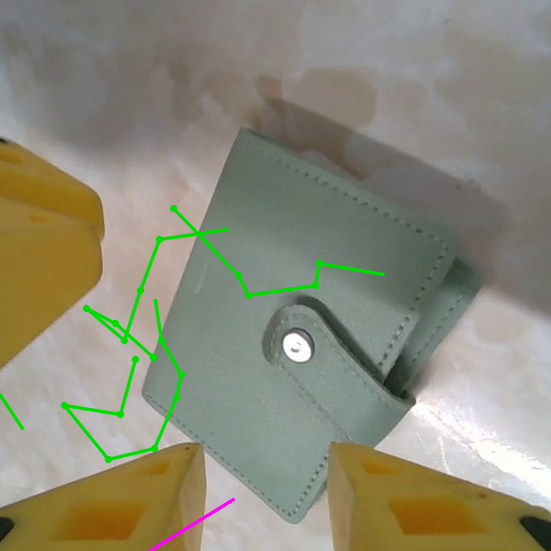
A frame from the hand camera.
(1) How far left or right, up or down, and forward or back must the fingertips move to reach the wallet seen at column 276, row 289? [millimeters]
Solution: right 3 millimetres, up 9 millimetres and forward 59 millimetres
